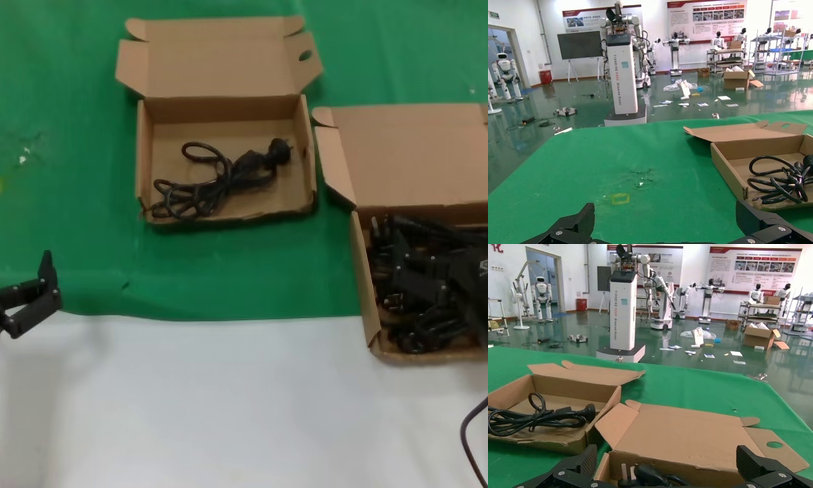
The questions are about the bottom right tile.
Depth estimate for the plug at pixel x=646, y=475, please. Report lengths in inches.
~9.9 in
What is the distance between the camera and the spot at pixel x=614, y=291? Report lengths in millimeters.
~2474 mm
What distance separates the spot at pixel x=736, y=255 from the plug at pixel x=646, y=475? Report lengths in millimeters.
~7384 mm
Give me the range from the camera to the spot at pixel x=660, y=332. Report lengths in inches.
~208.2 in
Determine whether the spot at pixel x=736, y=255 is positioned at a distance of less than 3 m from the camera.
no
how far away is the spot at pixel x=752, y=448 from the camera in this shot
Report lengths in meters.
~0.332 m
